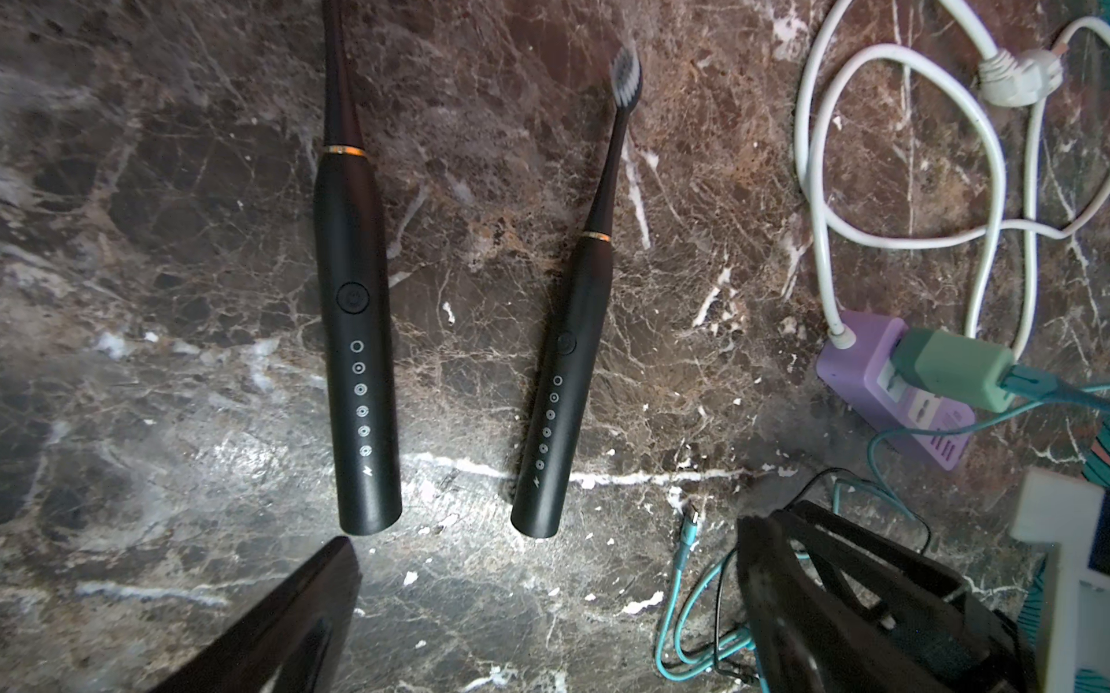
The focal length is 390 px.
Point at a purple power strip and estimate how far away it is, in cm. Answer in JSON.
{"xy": [857, 369], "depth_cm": 25.2}
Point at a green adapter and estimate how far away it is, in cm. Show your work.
Pixel: (957, 367)
Opposite edges: (947, 396), (963, 336)
Apparent size = √((963 − 947)² + (396 − 336)²) = 62 px
True size ≈ 3.5 cm
Depth = focal length × true size / apparent size = 390 × 3.5 / 62 = 22.0 cm
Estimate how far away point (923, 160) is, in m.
0.282
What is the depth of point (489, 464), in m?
0.194
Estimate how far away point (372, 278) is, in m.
0.141
